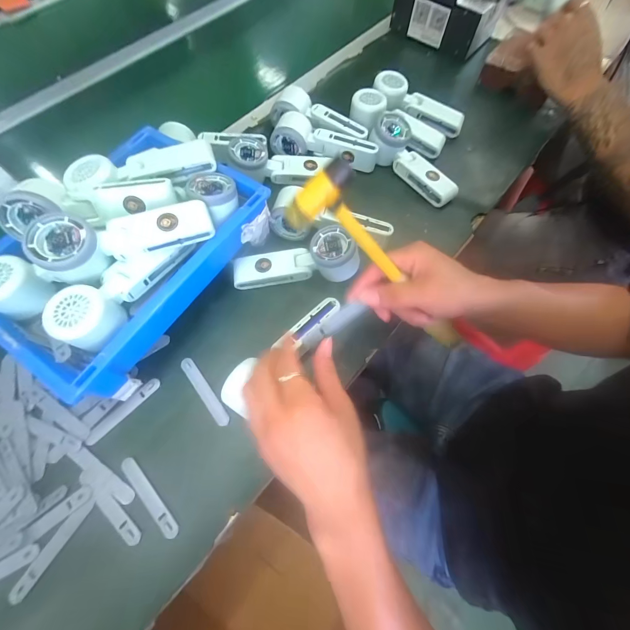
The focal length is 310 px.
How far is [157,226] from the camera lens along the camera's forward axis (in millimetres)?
323

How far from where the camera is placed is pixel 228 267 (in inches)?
16.74

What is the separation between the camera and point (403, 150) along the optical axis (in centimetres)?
48.4

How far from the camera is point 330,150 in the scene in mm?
483

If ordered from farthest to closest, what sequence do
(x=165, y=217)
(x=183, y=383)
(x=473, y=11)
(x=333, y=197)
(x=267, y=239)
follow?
1. (x=473, y=11)
2. (x=267, y=239)
3. (x=183, y=383)
4. (x=165, y=217)
5. (x=333, y=197)

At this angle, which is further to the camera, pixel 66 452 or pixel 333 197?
pixel 66 452

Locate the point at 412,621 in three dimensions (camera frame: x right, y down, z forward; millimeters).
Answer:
(79, 249, 254)

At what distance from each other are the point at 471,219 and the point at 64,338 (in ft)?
1.728

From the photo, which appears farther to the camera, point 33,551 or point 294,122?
point 294,122

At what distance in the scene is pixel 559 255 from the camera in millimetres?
606

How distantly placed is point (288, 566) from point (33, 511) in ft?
1.738

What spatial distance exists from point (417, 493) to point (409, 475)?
25mm

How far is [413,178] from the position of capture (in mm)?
472

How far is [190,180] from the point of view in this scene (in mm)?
378

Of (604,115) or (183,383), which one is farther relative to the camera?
(604,115)

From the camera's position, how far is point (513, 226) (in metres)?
0.630

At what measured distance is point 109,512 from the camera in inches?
12.43

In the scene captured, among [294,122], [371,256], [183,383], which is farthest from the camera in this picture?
[294,122]

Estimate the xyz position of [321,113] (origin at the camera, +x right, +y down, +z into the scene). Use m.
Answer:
(0.011, -0.320, 0.494)

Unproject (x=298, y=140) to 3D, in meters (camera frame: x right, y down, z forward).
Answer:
(-0.024, -0.265, 0.475)

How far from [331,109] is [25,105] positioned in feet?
1.890

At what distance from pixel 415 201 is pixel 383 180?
63 millimetres

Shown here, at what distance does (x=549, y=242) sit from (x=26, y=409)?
2.792 feet
